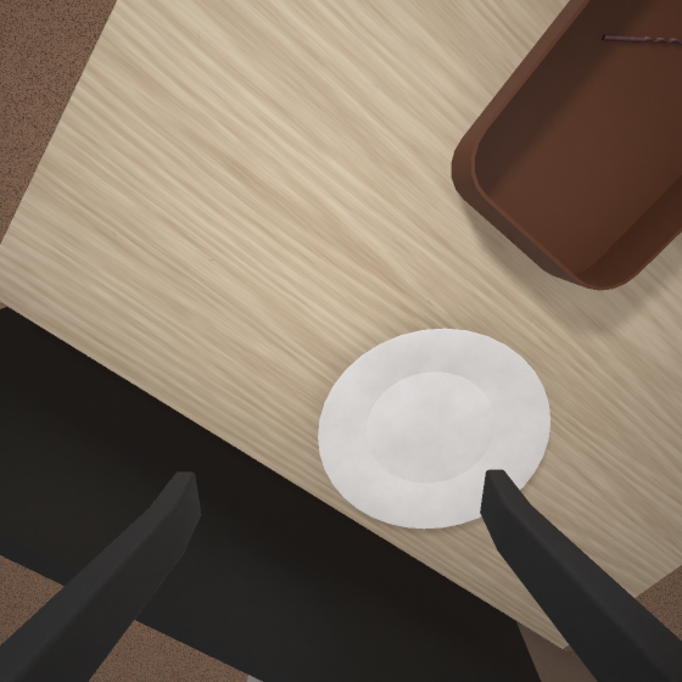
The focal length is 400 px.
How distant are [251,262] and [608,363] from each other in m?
0.364

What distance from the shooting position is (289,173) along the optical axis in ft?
1.113

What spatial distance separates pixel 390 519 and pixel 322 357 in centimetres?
20.1

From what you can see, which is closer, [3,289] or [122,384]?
[3,289]

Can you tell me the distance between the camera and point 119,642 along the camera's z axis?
188.5cm

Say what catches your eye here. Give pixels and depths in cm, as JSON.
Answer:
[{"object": "bin", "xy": [585, 145], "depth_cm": 32.9}, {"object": "plate", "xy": [432, 426], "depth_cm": 41.8}]

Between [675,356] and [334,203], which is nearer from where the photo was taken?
[334,203]

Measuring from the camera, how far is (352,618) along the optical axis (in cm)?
42.5

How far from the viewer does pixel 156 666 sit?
6.378 ft

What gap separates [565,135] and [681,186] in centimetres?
10.5

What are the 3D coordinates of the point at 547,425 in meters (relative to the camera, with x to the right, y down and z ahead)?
(0.208, 0.085, 0.401)

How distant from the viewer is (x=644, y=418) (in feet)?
1.377

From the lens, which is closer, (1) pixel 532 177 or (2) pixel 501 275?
(1) pixel 532 177

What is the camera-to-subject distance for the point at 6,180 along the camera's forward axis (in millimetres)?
1203

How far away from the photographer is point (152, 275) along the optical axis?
14.51 inches

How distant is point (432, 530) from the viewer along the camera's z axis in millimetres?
470

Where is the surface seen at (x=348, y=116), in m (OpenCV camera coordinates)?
(0.006, -0.183, 0.325)

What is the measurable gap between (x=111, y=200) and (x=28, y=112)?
1.184m
